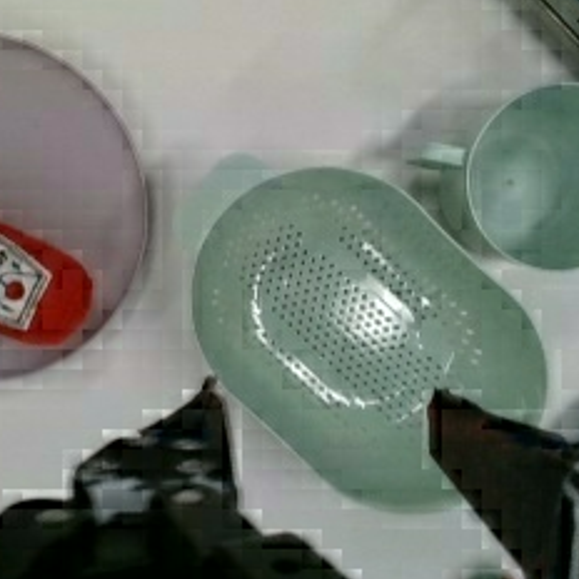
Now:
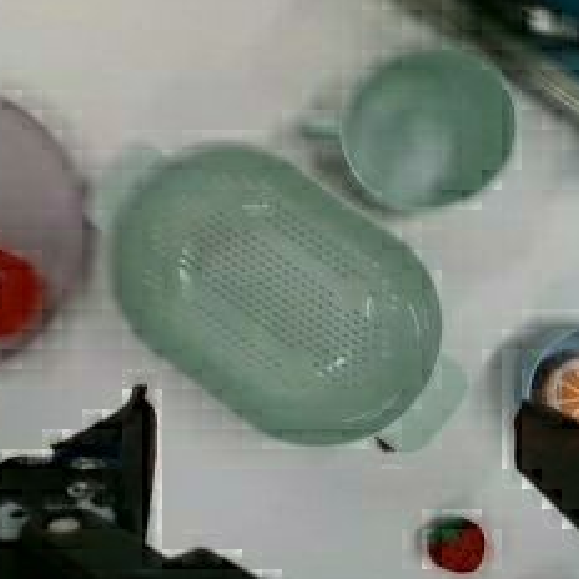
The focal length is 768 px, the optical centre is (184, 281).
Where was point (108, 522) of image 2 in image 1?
on the gripper
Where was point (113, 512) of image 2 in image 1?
on the gripper
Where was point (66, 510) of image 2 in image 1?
on the gripper
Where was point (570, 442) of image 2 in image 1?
on the gripper
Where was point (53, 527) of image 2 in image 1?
on the gripper
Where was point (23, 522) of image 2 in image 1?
on the gripper
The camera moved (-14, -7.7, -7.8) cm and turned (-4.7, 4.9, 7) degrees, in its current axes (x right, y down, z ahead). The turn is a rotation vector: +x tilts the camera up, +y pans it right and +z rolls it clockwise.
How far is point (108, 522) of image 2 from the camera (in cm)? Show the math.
In image 1: it moves with the camera, so can't triangulate
Depth by eye ≈ 10.3 cm
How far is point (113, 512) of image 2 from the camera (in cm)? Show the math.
In image 1: it moves with the camera, so can't triangulate
Depth by eye ≈ 11.0 cm
